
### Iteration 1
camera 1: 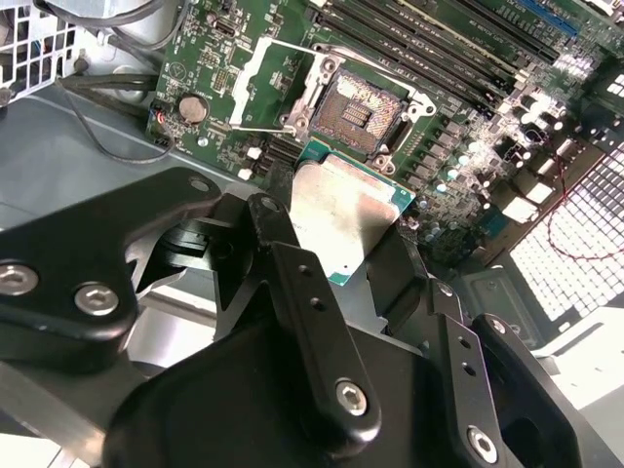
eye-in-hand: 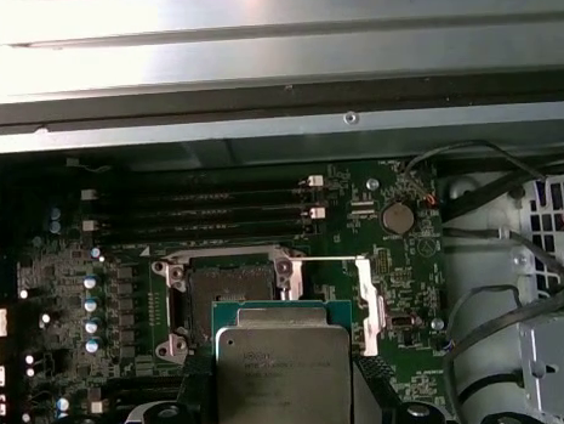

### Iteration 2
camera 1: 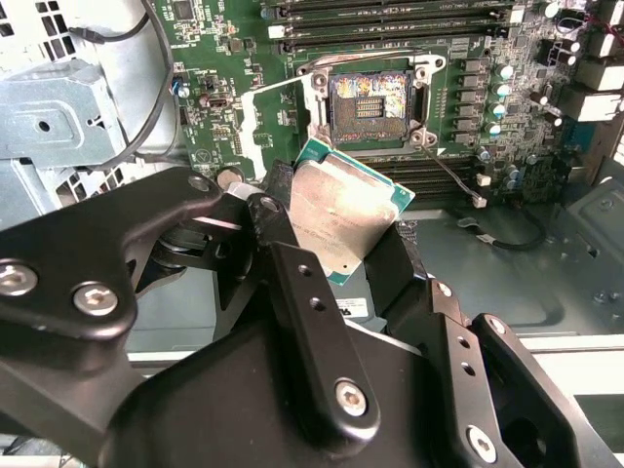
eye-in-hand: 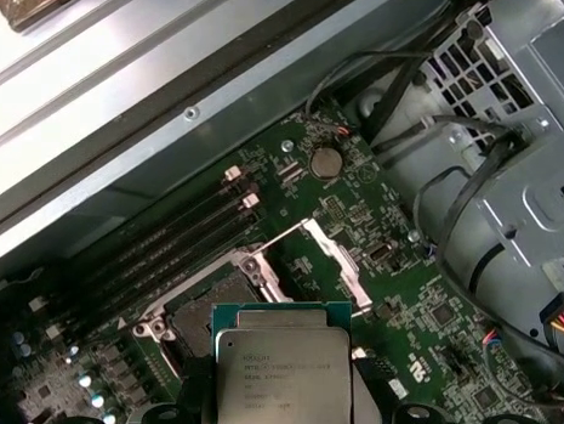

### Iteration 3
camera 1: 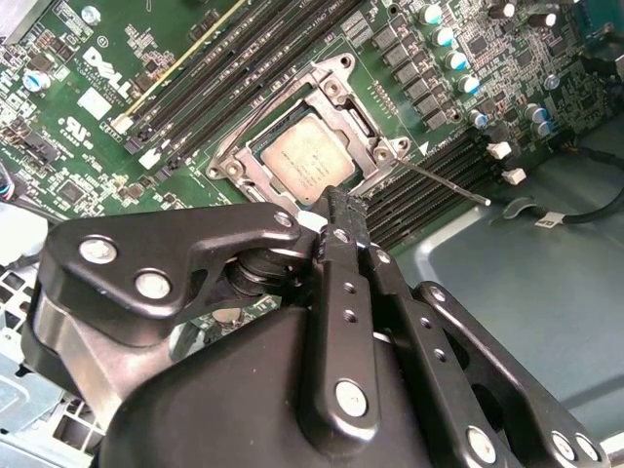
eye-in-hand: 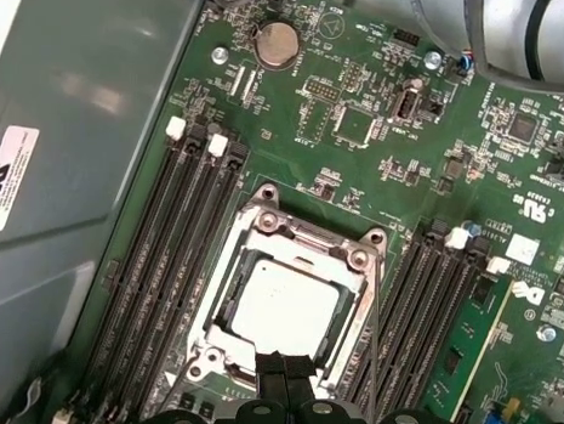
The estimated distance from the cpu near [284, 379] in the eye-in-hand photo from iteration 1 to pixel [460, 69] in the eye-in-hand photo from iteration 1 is twenty-six centimetres.
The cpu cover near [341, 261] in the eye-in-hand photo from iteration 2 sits thirty-one centimetres from the camera.
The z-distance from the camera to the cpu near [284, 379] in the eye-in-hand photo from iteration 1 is fifteen centimetres.
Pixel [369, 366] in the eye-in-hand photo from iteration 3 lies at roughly twenty-four centimetres from the camera.
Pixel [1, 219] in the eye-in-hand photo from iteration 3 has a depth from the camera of thirteen centimetres.
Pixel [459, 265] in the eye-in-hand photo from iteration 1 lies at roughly thirty-four centimetres from the camera.
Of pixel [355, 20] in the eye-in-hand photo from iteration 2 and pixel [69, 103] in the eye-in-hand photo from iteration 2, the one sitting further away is pixel [69, 103] in the eye-in-hand photo from iteration 2.
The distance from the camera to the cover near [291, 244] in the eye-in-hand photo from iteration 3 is twenty-three centimetres.
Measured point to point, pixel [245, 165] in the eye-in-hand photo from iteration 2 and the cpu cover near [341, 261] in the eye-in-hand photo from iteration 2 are nine centimetres apart.
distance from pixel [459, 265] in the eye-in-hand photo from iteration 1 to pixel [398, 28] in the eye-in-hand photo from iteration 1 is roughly seventeen centimetres
